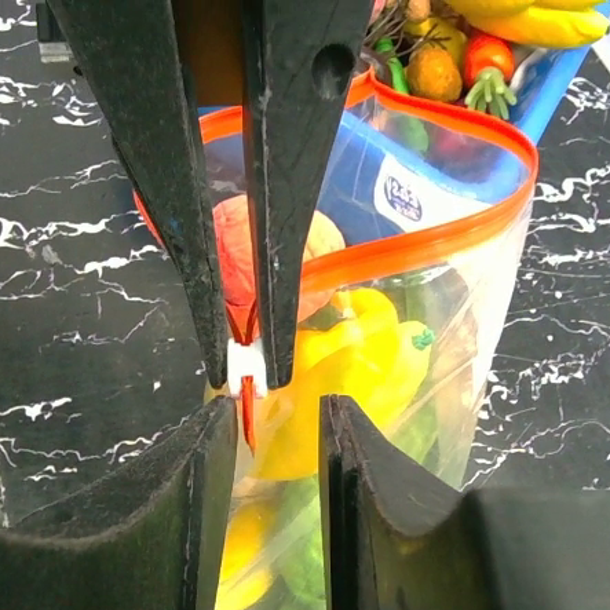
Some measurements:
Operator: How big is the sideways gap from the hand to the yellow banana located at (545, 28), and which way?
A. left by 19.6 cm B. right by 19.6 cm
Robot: B.
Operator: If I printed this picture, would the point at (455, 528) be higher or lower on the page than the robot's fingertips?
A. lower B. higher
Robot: A.
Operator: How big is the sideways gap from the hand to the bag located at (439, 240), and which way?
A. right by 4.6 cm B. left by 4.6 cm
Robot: A.
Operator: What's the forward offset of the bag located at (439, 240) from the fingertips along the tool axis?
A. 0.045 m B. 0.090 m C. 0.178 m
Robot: A.
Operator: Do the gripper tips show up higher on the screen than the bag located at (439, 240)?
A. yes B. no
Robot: B.
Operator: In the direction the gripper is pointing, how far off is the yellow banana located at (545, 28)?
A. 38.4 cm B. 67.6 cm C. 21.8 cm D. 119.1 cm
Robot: A.
